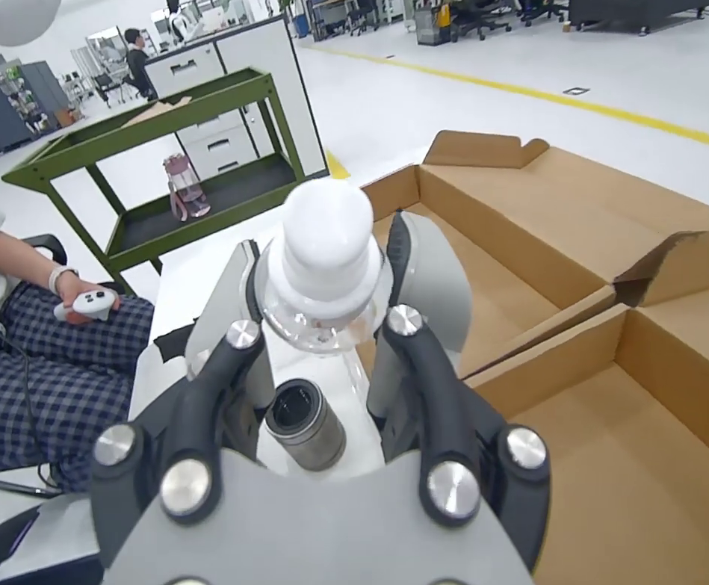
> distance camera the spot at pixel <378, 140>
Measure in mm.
2313 millimeters
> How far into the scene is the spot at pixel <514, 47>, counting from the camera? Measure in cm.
313.6 centimeters
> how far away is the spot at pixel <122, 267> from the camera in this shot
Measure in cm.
100.9 centimeters
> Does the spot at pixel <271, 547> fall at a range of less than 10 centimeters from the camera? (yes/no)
yes
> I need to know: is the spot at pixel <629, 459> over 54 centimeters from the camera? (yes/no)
no
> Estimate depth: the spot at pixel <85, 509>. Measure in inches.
24.1 inches
